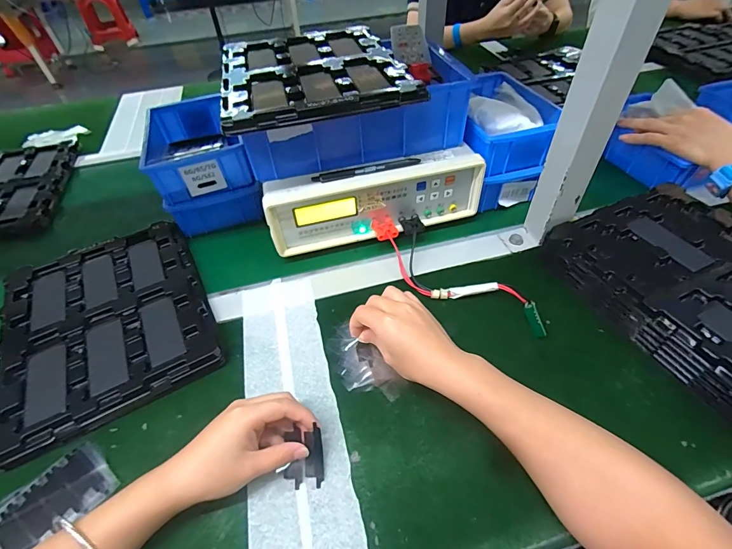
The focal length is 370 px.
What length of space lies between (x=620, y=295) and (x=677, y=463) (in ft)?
0.53

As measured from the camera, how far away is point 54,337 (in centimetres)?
43.0

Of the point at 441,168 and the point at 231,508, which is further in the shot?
the point at 441,168

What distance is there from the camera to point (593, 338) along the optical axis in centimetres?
40.8

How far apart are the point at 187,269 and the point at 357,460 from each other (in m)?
0.32

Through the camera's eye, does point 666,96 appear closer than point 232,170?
No

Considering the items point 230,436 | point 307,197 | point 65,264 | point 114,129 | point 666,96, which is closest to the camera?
point 230,436

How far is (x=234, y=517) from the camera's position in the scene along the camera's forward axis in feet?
1.03

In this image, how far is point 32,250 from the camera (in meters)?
0.62

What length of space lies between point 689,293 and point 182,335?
540 mm

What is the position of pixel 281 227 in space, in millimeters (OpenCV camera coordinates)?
(-108, -60, 475)

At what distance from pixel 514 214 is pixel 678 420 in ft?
1.04

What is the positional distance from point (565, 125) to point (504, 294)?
0.20 meters

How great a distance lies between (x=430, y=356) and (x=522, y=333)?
0.14 meters

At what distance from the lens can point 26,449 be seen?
346 mm

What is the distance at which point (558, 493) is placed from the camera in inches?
11.16

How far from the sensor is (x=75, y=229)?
647 mm

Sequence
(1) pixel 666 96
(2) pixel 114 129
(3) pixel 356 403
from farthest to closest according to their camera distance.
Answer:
(2) pixel 114 129 > (1) pixel 666 96 > (3) pixel 356 403

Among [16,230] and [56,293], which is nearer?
[56,293]

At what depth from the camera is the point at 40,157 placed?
0.75 m

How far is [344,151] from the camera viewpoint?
46.9cm

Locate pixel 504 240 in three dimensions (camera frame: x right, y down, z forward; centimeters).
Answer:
(19.2, -4.7, 51.8)

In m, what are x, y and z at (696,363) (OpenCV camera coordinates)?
(0.311, 0.084, 0.350)
